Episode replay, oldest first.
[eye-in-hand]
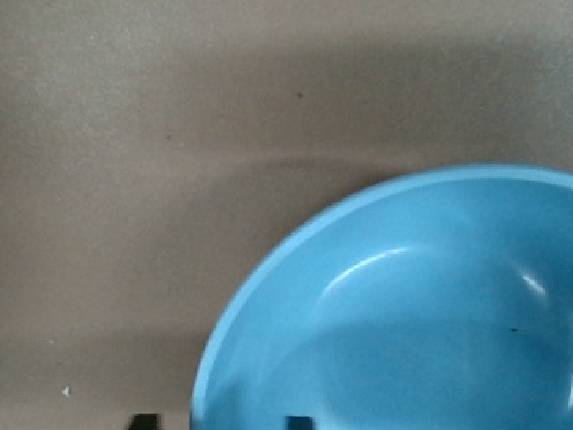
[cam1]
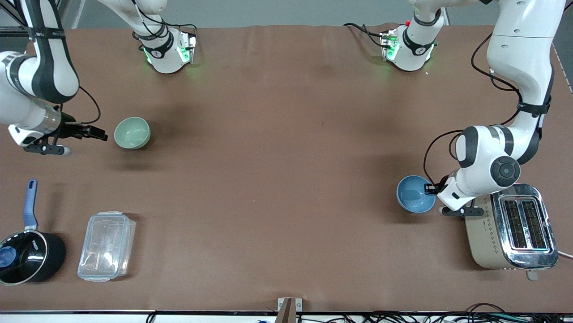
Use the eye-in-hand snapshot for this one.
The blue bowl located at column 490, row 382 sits 20 centimeters from the camera.
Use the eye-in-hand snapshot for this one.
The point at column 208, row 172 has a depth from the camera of 18 centimeters.
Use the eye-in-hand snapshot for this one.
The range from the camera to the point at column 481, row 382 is 20 centimeters.
